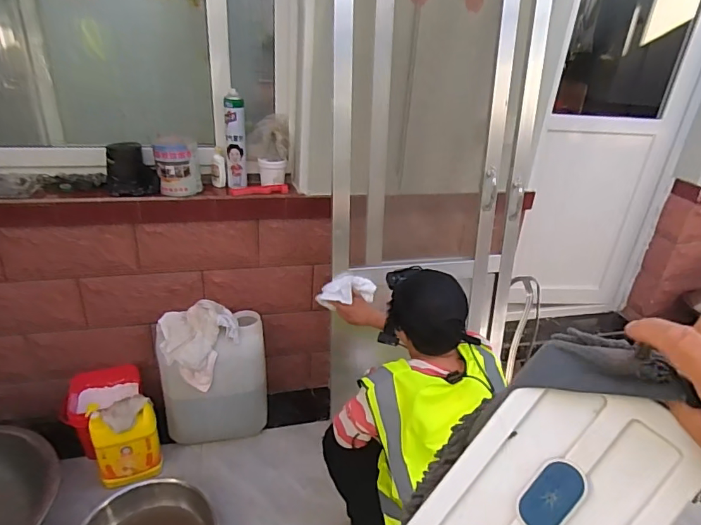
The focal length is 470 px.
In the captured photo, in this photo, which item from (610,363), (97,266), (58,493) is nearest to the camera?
(610,363)

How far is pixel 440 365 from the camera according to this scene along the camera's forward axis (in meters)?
1.139

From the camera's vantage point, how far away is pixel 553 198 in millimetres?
2267

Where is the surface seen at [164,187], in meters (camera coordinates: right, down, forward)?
(-0.598, -0.238, 1.492)

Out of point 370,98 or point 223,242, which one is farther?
point 223,242

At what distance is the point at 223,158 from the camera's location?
5.203 feet

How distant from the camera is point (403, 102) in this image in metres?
1.565

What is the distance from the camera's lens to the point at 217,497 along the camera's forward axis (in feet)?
5.003

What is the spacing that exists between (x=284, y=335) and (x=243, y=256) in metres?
0.417

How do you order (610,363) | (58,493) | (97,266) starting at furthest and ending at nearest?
(97,266), (58,493), (610,363)

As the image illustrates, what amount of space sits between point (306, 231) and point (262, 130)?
380mm

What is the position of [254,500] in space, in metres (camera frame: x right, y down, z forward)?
(-0.321, 0.794, 1.534)

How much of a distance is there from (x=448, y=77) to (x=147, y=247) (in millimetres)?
1166

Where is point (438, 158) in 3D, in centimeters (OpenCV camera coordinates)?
(31.6, -37.3, 169.9)

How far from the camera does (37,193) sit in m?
1.421

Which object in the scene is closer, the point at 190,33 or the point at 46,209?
the point at 46,209

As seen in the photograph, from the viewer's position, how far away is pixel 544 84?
5.180 feet

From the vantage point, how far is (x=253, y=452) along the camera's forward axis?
171.0 centimetres

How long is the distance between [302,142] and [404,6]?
514 millimetres

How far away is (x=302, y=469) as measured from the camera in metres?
1.640

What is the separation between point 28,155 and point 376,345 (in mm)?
1258

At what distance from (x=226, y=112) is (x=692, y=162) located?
2.045 m
